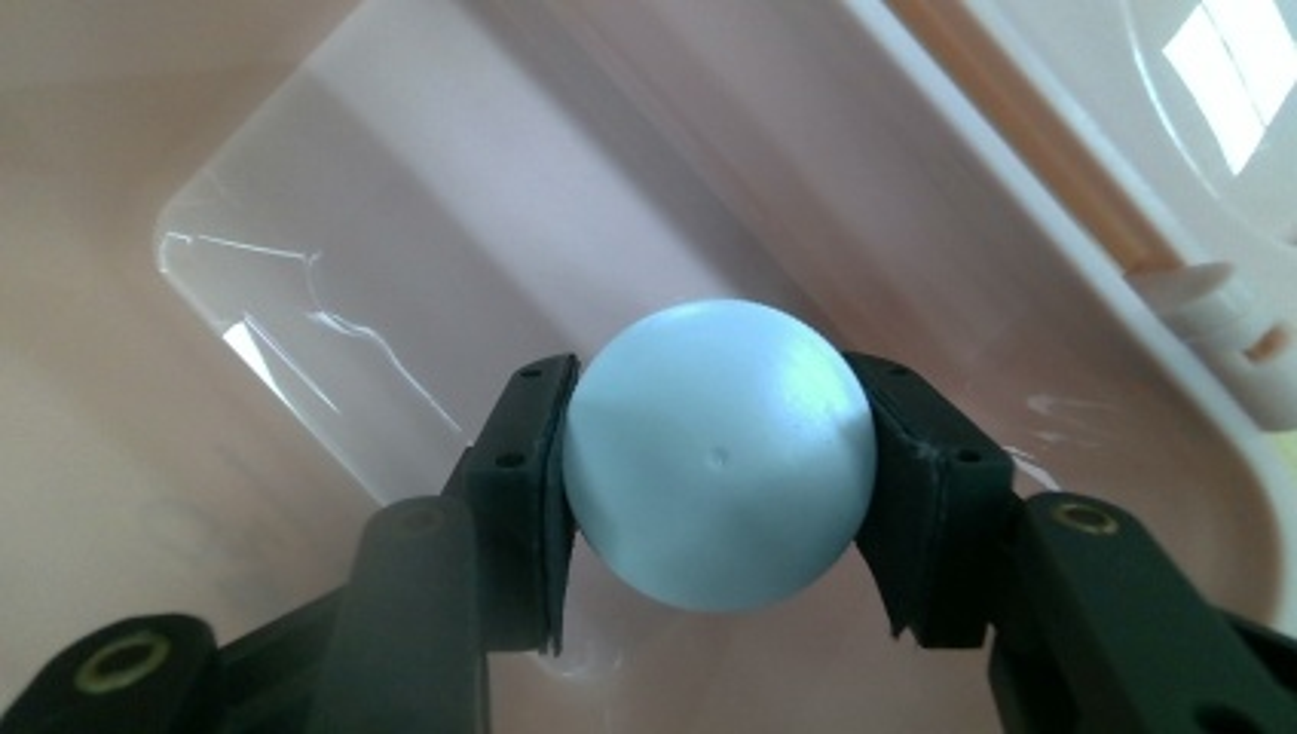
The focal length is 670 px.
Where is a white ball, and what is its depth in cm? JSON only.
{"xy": [717, 429], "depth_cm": 8.2}
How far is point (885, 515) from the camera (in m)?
0.084
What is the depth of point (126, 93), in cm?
16.4
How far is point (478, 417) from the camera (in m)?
0.208
